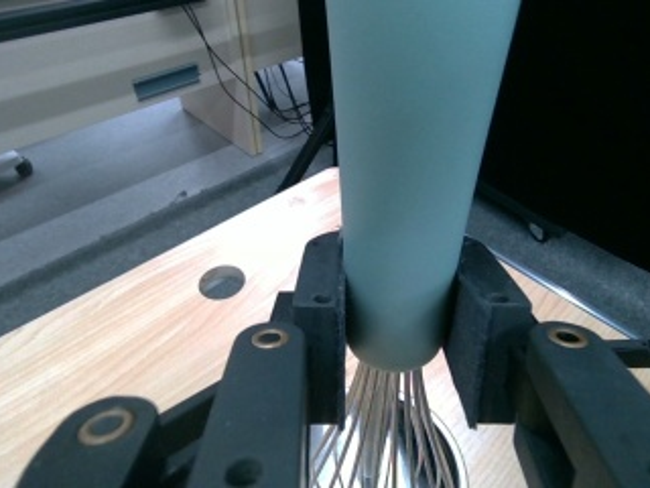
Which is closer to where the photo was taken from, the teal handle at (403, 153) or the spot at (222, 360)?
the teal handle at (403, 153)
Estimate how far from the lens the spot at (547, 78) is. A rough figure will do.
1.1 m
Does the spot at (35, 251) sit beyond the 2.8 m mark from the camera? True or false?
false
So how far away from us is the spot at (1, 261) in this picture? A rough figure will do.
1.3 m
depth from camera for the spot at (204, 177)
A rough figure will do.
1.6 m
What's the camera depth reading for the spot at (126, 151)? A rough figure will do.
1.8 m
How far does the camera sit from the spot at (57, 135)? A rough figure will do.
1.3 m
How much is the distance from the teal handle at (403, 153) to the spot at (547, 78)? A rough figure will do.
1.2 m
